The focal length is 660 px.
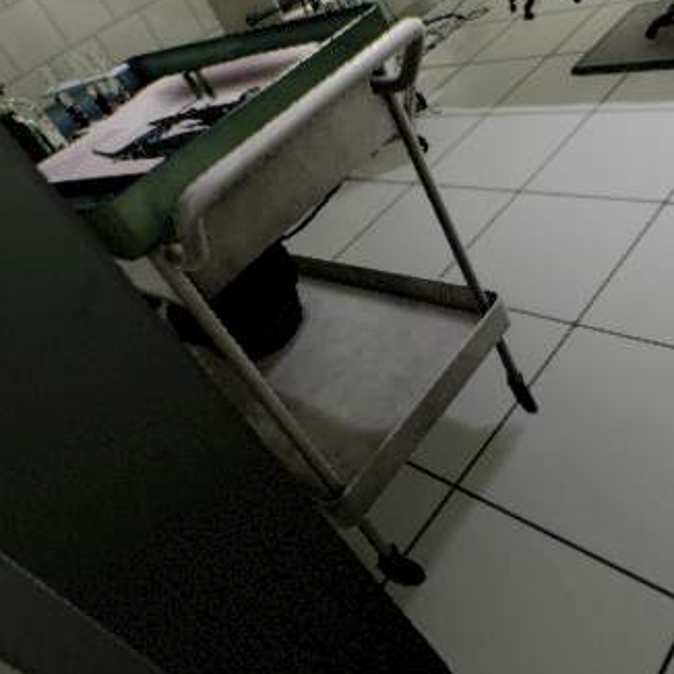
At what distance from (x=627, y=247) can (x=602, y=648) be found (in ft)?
3.35

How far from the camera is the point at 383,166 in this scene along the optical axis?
8.93 feet

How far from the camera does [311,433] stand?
134cm

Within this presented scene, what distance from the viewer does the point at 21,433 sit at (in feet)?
2.00

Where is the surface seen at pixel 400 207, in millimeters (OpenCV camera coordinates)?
(240, -481, 2391)

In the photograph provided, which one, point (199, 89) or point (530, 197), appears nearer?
point (199, 89)

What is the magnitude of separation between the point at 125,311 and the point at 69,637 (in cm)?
31

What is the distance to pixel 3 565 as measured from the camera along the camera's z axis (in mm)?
620

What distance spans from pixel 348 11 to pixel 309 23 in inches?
4.1

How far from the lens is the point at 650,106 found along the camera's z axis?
2.11m

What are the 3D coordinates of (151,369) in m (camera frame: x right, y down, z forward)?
(-0.17, 0.03, 0.67)

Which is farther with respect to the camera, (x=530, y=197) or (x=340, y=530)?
(x=530, y=197)

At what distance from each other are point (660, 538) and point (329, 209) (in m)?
1.86

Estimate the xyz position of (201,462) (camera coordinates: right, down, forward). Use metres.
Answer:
(-0.14, 0.13, 0.73)

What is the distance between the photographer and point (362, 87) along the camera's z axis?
38.8 inches

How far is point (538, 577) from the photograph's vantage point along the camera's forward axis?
45.9 inches

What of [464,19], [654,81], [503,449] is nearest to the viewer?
[503,449]

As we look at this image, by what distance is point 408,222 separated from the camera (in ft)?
7.50

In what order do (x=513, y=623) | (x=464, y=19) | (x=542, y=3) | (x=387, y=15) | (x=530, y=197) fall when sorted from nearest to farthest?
(x=513, y=623), (x=530, y=197), (x=542, y=3), (x=464, y=19), (x=387, y=15)

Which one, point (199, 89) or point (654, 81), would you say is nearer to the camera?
point (199, 89)

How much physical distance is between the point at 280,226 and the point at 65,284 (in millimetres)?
394

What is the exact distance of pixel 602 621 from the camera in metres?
1.06

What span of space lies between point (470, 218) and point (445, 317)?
2.69ft
